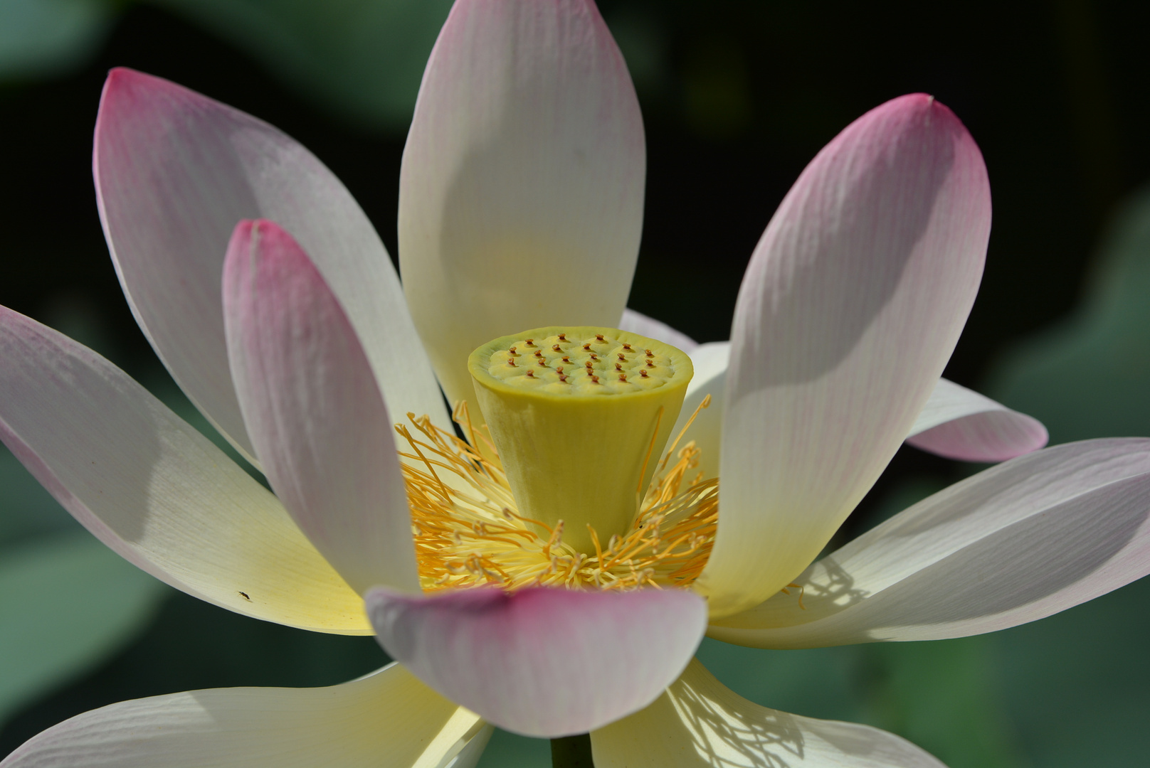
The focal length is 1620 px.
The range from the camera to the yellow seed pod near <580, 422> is 249 millimetres.
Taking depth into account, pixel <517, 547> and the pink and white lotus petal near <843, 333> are 80 millimetres apart.
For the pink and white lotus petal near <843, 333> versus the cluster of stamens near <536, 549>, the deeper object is the cluster of stamens.
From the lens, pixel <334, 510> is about 217 millimetres away.
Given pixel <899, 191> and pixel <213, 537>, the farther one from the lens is pixel <213, 537>.
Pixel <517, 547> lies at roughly 275 millimetres from the camera.
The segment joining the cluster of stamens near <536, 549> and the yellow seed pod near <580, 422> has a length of 32 millimetres.
